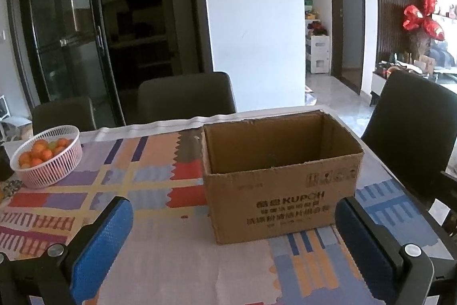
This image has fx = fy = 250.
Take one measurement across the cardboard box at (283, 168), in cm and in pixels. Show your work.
Real span ≈ 20.0 cm
Edges: (277, 116), (291, 232)
Span in the image = √((291 - 277)² + (232 - 116)²) = 117 px
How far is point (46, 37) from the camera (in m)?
1.376
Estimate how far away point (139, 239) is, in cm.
38.6
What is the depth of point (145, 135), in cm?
72.9
